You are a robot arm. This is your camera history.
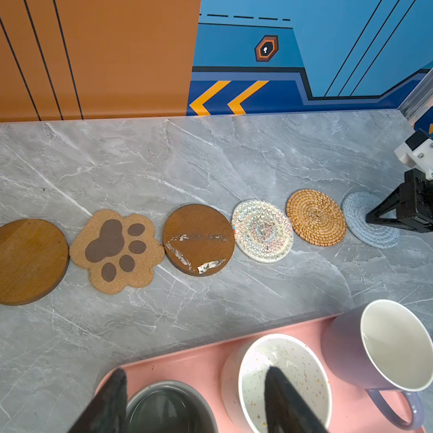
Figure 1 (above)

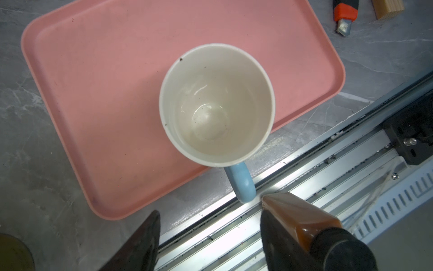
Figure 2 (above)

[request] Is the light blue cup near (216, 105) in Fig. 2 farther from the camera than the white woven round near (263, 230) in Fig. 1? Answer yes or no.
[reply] No.
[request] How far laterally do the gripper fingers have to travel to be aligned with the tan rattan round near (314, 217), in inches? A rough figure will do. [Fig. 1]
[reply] 8 to the right
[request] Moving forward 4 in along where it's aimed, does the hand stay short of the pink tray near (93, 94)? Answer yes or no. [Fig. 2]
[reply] Yes.
